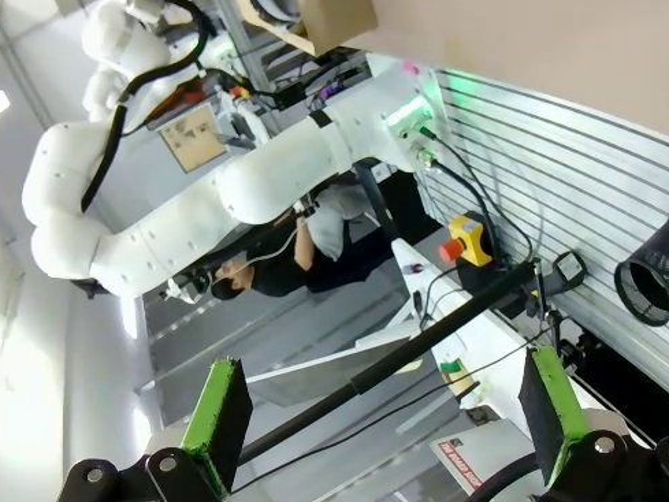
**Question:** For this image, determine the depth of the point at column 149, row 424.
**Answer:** It's about 3.765 meters away.

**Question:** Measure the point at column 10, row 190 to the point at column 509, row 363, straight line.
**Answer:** Approximately 3.935 meters.

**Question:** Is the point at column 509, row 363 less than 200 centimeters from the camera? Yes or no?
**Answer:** Yes

